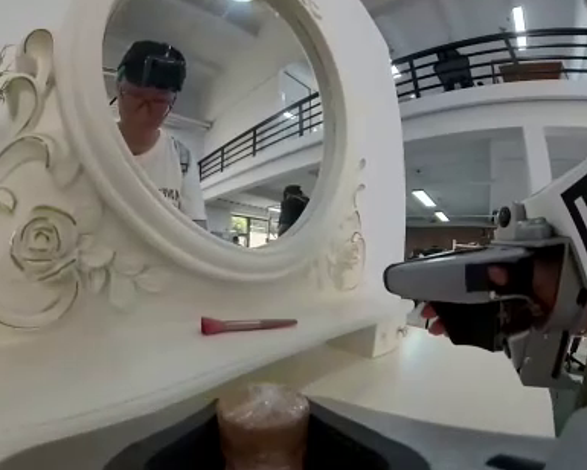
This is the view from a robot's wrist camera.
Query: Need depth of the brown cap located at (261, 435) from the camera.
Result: about 5.9 cm
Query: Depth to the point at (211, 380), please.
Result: about 14.0 cm
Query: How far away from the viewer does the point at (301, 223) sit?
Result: about 43.5 cm
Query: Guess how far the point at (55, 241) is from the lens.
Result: about 14.5 cm
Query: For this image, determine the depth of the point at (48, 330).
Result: about 13.0 cm
